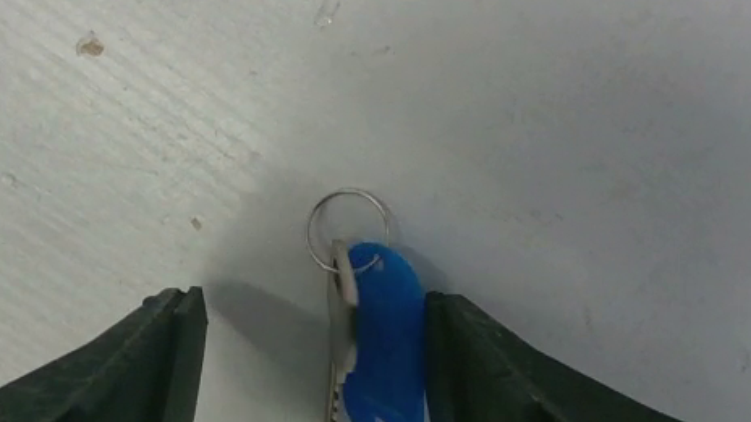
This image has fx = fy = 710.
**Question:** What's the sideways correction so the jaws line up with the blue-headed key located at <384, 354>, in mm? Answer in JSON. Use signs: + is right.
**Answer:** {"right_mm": 16}

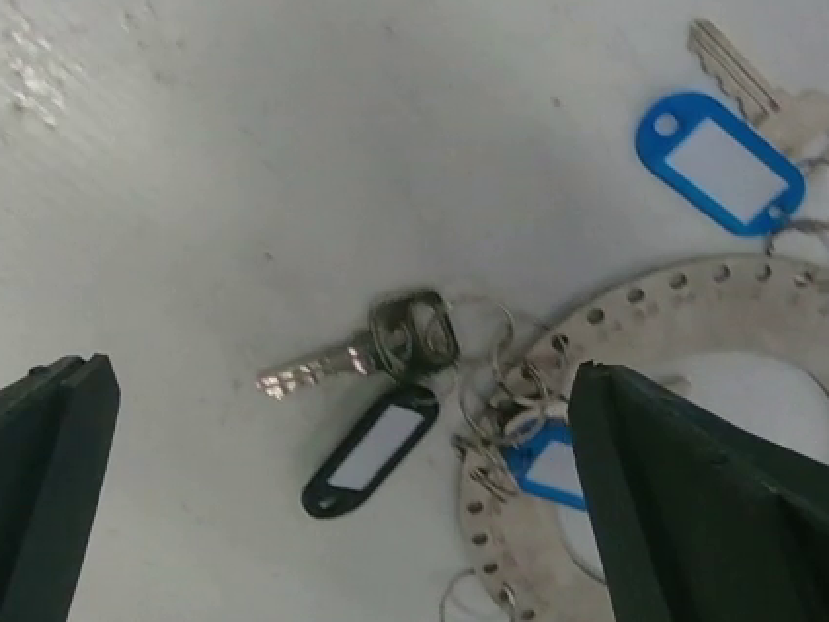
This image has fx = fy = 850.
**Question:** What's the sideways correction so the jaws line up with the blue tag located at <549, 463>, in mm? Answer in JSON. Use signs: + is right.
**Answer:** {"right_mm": 57}

